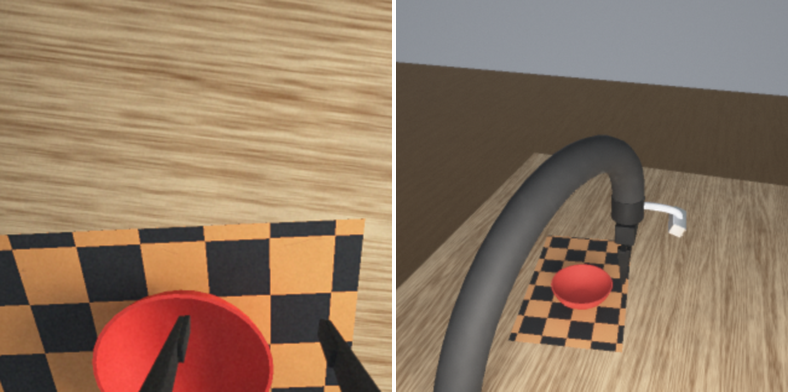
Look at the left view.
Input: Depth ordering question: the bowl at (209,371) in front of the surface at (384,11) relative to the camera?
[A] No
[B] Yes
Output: A
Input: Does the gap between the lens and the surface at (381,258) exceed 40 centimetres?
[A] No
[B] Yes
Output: A
